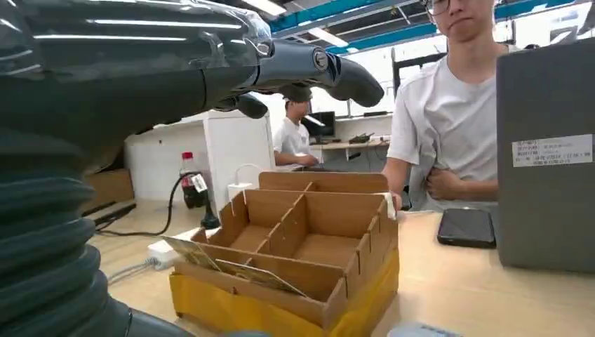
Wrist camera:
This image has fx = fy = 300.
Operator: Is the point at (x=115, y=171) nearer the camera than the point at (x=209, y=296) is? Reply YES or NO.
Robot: NO
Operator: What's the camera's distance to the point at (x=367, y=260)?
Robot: 10.3 in, roughly.
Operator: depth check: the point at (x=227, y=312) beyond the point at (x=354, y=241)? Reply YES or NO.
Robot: NO
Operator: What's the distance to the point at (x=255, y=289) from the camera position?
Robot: 10.0 in.
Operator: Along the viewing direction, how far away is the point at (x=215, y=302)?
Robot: 11.5 in from the camera.
